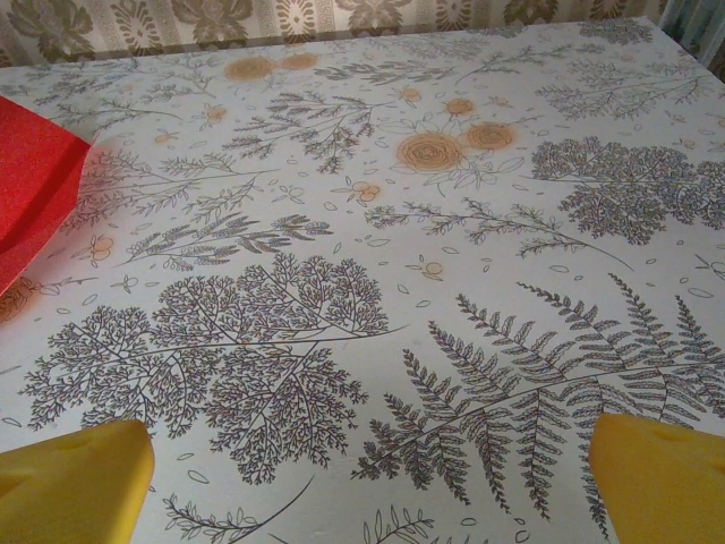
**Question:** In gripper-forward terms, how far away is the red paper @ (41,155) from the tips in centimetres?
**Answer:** Approximately 19.9 centimeters.

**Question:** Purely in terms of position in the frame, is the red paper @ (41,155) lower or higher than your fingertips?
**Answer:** Higher.

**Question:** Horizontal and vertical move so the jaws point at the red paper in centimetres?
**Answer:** 19.4 centimeters left / 2.4 centimeters up.

